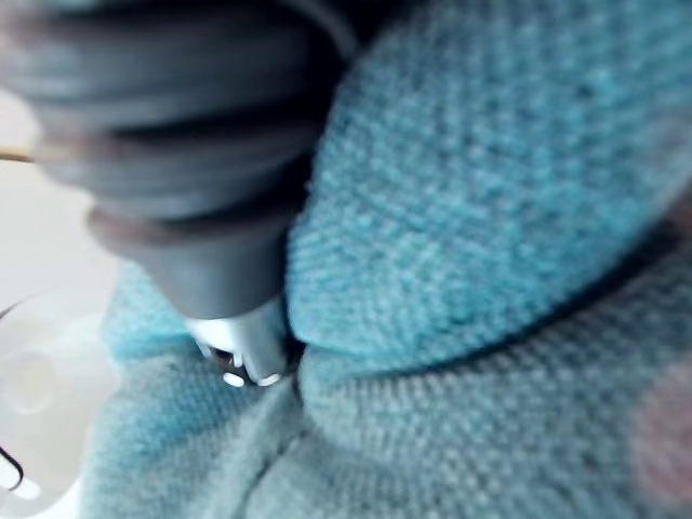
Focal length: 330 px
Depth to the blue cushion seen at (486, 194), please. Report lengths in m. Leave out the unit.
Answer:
0.047
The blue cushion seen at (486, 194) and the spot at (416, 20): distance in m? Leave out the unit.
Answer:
0.026
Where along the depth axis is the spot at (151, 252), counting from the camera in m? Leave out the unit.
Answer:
0.061
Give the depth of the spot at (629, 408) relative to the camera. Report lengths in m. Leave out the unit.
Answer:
0.040
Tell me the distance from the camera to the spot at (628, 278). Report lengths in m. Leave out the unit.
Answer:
0.050
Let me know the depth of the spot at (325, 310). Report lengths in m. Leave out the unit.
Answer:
0.065
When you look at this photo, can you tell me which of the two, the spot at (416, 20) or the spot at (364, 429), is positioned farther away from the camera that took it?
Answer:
spot at (364, 429)
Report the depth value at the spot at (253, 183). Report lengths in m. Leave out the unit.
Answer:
0.055
